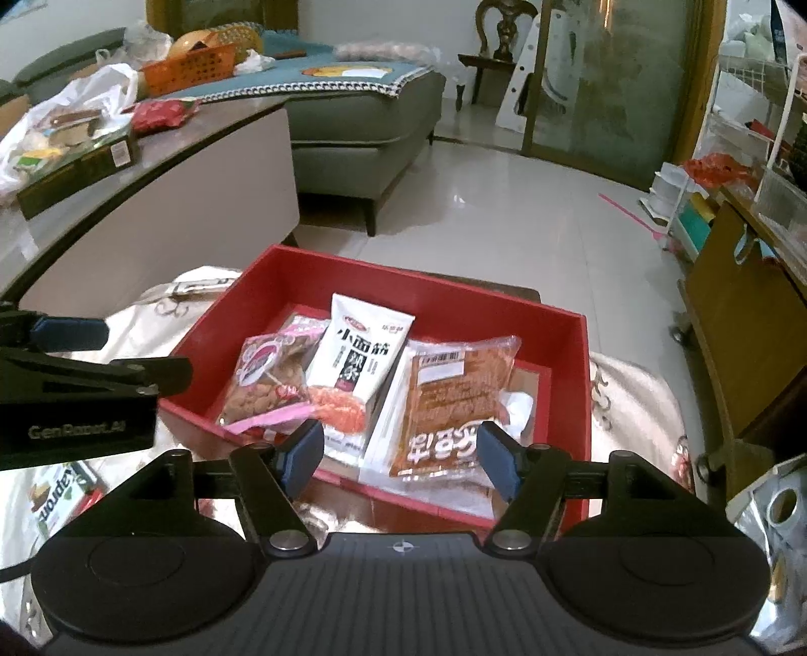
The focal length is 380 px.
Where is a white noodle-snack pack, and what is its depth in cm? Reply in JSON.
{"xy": [362, 340], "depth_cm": 30.4}
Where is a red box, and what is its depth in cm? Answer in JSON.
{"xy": [287, 281], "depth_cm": 34.7}
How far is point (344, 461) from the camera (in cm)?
24.4
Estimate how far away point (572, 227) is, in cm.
107.9
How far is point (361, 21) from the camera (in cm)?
212.5
